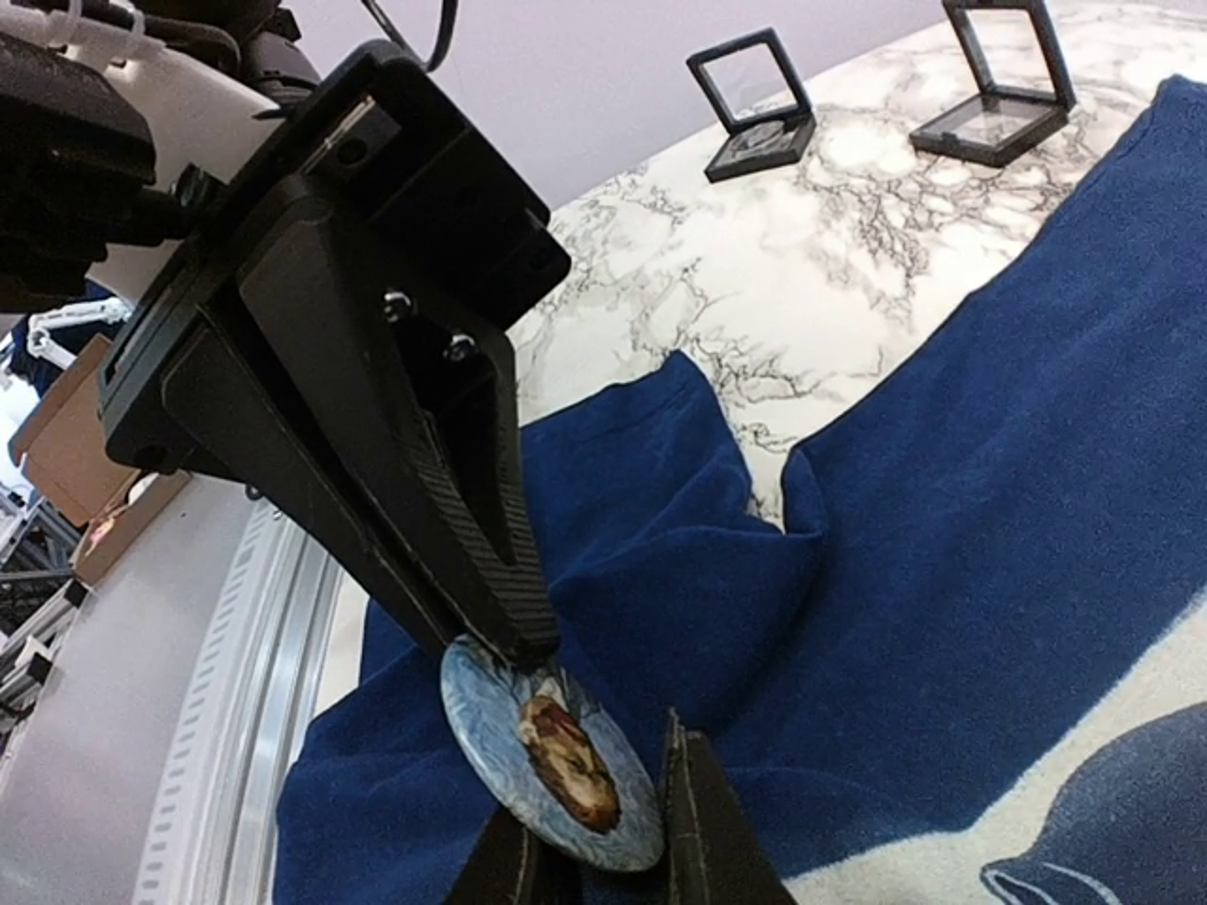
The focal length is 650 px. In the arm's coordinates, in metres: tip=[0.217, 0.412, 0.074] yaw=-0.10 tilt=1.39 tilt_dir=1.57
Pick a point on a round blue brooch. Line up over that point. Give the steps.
Round blue brooch: pixel (551, 764)
Going straight down, the gripper lands at: (595, 777)
Error right in the image ≈ 0.004 m
Error up in the image ≈ -0.006 m
Image right, in the arm's axes = (cos(yaw), sin(yaw)) = (cos(-0.10), sin(-0.10)) = (0.995, -0.100)
Image up, in the arm's axes = (-sin(yaw), cos(yaw)) = (0.100, 0.995)
Move = error right × image right + error up × image up = 0.004 × (0.995, -0.100) + (-0.006) × (0.100, 0.995) = (0.003, -0.006) m
New position = tip + move = (0.217, 0.412) + (0.003, -0.006) = (0.220, 0.406) m
Distance to move = √(0.003² + (-0.006)²) = 0.007 m
Lined up to begin with (within 0.02 m)? 0.007 < 0.02, so yes
